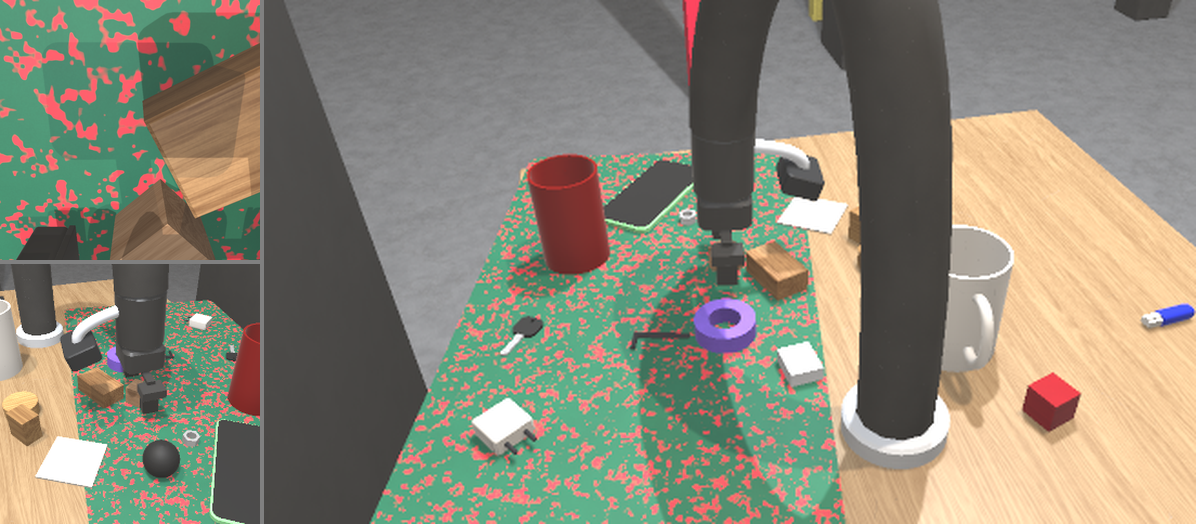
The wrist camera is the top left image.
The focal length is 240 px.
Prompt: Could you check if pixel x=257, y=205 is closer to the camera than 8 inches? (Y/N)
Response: Y

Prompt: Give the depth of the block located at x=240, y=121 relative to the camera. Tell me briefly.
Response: Measured from the camera, the block located at x=240, y=121 is 2.6 inches away.

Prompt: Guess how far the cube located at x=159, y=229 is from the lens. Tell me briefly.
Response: From where the picture was taken, the cube located at x=159, y=229 is about 3.2 inches away.

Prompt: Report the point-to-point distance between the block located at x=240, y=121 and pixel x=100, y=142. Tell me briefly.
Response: The block located at x=240, y=121 and pixel x=100, y=142 are 2.2 inches apart.

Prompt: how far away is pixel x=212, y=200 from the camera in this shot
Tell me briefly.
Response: From the lens, pixel x=212, y=200 is about 3.0 inches away.

